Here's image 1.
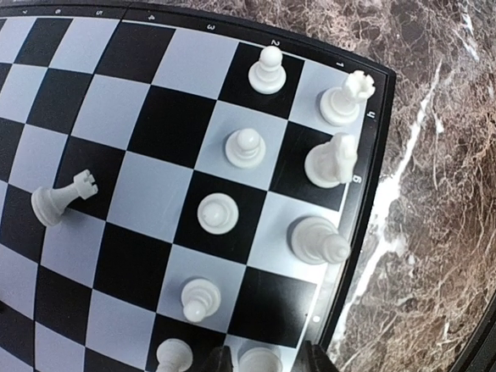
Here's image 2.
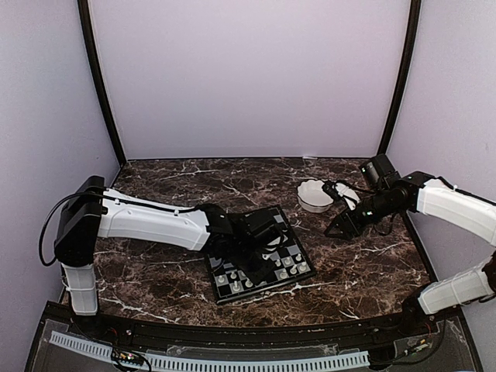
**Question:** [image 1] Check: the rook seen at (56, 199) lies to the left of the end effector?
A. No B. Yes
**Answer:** B

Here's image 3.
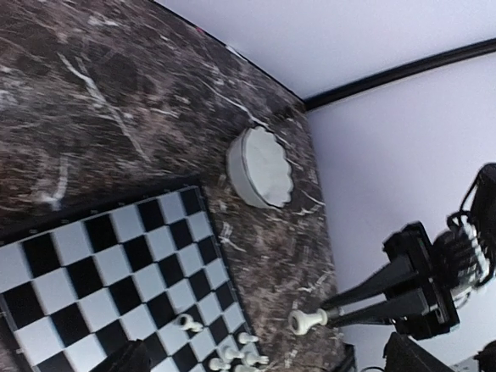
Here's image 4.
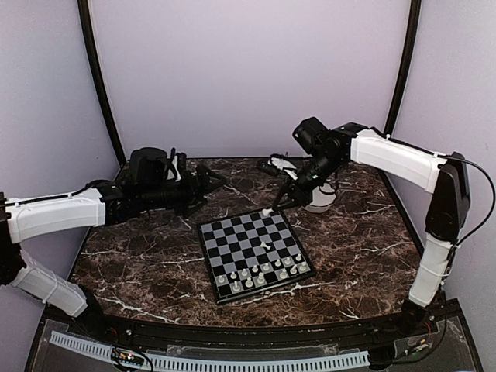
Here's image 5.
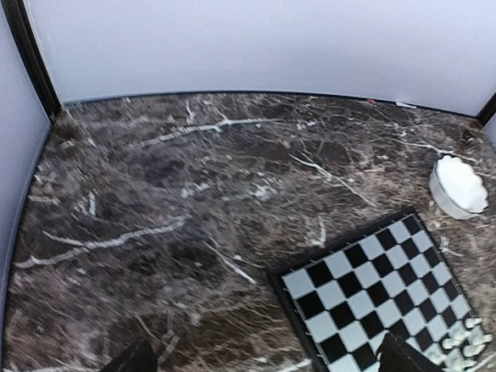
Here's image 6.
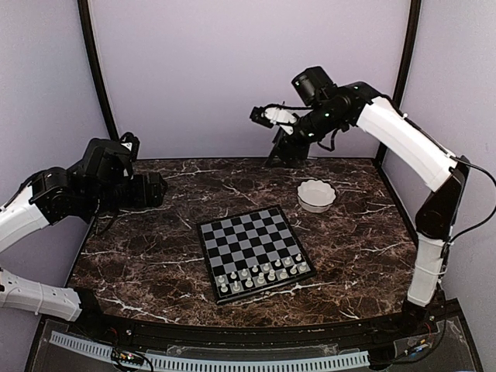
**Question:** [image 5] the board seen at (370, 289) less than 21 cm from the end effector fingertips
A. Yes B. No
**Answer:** B

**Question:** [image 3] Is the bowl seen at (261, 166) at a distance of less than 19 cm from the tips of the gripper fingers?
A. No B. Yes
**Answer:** A

